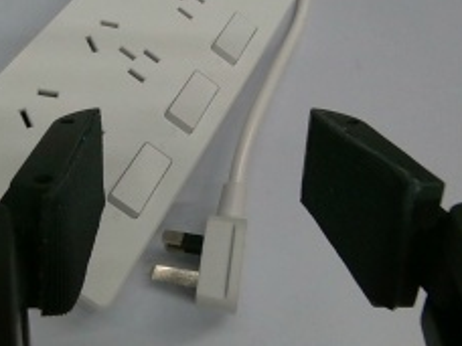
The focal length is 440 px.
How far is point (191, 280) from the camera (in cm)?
18.2
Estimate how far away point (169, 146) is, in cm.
18.3
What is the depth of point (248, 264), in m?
0.20
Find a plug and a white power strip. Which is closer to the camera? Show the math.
Plug: pixel (219, 245), depth ~ 16.8 cm
White power strip: pixel (148, 51), depth ~ 19.6 cm
Compare the depths: 16.8 < 19.6
Closer: plug
